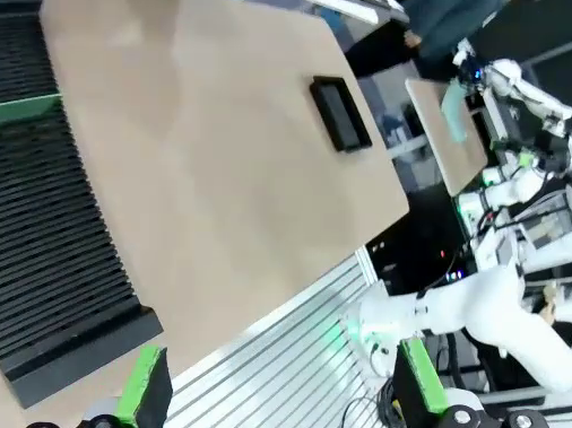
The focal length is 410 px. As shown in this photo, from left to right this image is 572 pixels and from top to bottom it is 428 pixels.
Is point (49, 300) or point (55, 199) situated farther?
point (55, 199)

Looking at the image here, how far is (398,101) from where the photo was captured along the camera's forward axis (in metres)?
2.347

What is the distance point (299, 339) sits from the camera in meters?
0.851

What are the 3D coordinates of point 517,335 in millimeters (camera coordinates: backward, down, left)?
(-738, 249, -485)

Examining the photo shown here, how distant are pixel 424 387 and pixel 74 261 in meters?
0.388

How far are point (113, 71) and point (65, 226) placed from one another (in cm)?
25.1

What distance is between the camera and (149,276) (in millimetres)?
480

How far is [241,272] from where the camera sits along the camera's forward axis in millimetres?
594

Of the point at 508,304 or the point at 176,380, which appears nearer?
the point at 176,380

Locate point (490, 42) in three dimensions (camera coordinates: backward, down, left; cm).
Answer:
(-389.1, -192.9, -224.6)

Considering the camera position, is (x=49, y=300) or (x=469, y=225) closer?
(x=49, y=300)

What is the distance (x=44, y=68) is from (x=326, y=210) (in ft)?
1.838

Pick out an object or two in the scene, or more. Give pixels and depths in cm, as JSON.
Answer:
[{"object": "PCB", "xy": [6, 114], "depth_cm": 35.1}, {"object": "tray", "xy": [340, 113], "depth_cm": 94.5}]

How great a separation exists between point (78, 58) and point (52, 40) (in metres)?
0.047

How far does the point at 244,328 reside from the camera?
22.25 inches

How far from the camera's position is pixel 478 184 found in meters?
2.291

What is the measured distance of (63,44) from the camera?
473mm

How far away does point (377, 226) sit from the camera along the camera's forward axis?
0.929 metres
